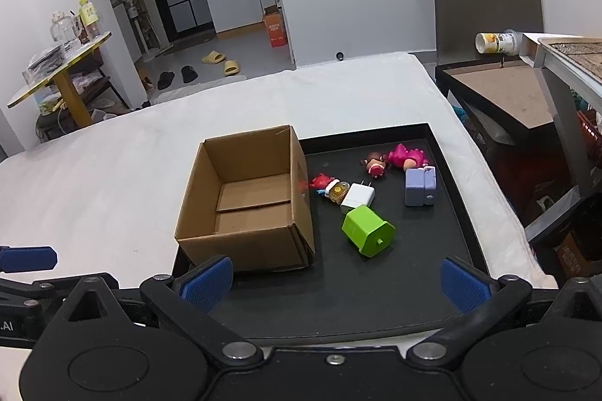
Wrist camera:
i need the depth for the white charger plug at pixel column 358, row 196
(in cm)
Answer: Its depth is about 48.1 cm.
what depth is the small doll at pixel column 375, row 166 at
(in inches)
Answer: The small doll at pixel column 375, row 166 sits about 20.1 in away.
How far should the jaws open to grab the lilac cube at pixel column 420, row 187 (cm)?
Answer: Somewhere near 4.7 cm.
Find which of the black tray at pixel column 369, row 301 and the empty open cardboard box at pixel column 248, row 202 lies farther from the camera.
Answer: The empty open cardboard box is the farther one.
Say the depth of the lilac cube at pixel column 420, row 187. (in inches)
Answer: 17.6 in from the camera.
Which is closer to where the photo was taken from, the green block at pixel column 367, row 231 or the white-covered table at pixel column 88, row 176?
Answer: The nearer one is the green block.
